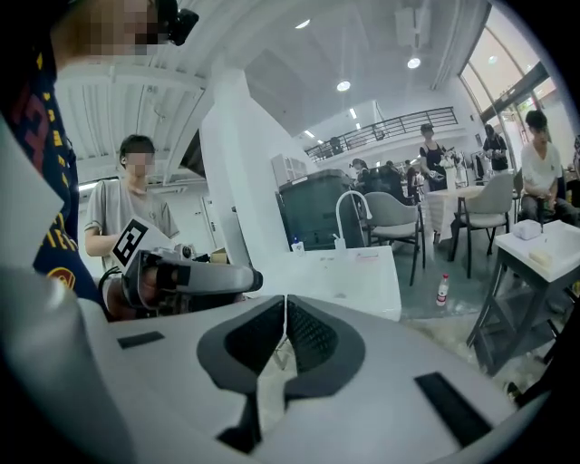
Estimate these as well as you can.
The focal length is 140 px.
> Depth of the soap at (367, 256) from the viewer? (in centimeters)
64.0 cm
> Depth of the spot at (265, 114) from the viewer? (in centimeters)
258.8 cm
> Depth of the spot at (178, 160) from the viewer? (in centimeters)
208.0 cm
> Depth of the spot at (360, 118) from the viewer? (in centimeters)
411.4 cm
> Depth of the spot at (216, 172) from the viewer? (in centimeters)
157.2 cm
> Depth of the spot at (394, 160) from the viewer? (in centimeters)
390.2 cm
